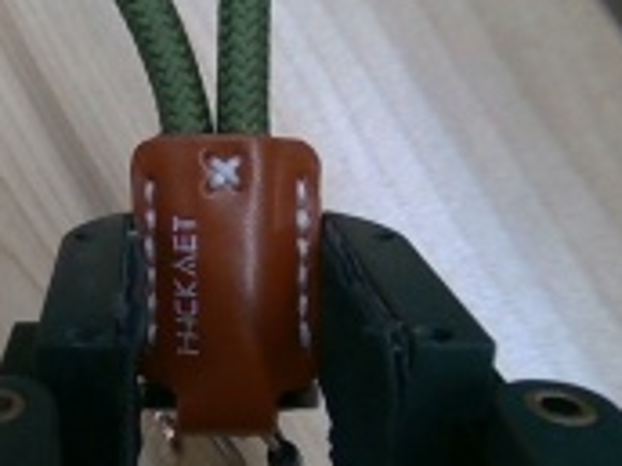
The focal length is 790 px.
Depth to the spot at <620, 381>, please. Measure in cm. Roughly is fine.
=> Estimated at 19 centimetres.
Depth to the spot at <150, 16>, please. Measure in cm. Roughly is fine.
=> Estimated at 9 centimetres.
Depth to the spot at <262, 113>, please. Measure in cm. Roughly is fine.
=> Estimated at 9 centimetres.
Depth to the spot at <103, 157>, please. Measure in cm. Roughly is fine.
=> Estimated at 19 centimetres.
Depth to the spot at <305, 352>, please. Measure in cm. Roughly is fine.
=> Estimated at 9 centimetres.
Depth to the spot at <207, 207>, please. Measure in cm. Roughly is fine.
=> Estimated at 8 centimetres.
